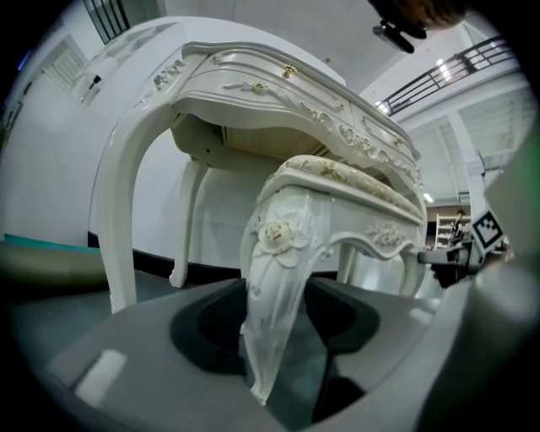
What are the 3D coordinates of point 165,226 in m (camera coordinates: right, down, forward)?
(-0.583, 0.058, 0.569)

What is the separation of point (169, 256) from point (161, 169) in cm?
49.4

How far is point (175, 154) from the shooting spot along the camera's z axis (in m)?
0.577

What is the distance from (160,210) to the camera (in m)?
0.561

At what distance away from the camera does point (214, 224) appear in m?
0.638

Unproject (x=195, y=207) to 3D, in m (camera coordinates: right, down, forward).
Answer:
(-0.409, -0.046, 0.605)

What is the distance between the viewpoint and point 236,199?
2.196 ft

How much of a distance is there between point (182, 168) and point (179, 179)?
6.4cm

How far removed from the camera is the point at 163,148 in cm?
55.5

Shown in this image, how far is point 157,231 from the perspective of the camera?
21.81 inches

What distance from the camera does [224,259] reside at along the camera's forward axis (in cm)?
64.6

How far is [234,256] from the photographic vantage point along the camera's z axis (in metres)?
0.659

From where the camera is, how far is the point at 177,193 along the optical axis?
586 mm

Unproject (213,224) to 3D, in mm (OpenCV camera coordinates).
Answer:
(-315, 47, 637)

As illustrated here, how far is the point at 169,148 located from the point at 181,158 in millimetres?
118
